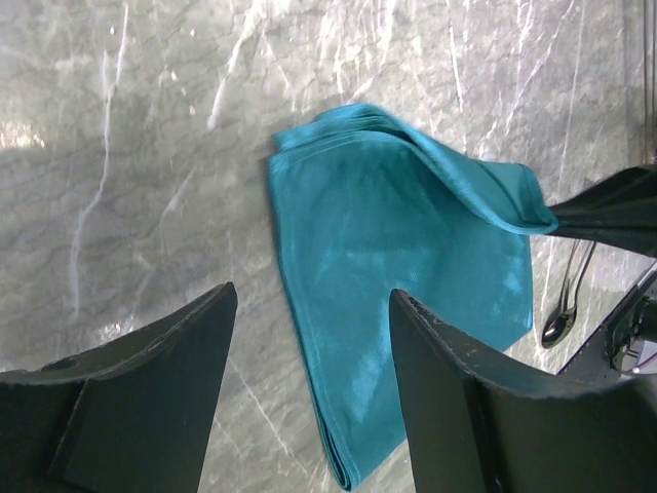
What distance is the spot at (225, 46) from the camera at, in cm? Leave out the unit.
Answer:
19.1
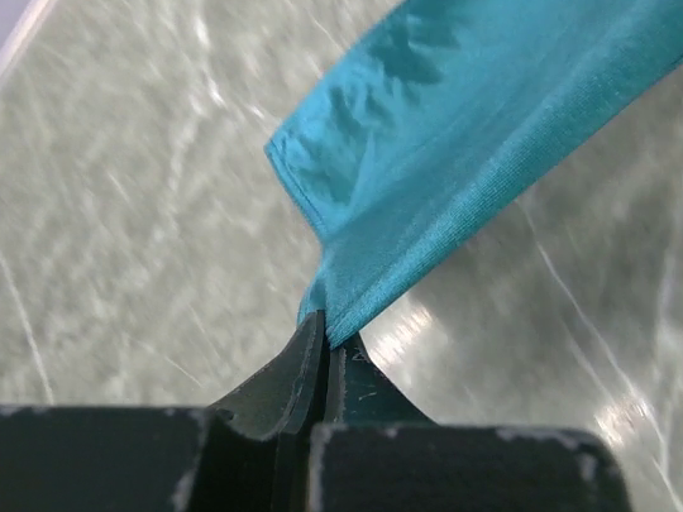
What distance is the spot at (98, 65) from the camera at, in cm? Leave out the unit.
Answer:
35.7
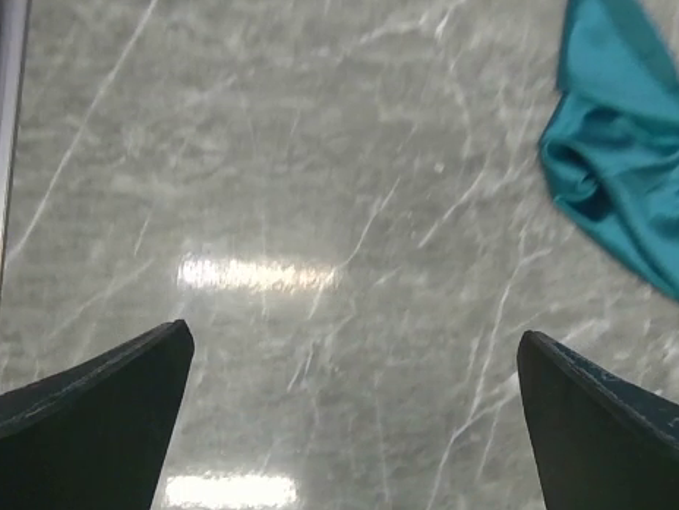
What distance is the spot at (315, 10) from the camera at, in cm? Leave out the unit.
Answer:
47.1
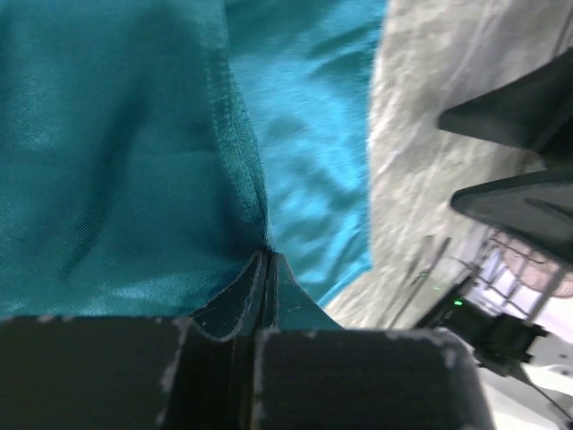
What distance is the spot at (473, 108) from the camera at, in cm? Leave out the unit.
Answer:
24.6
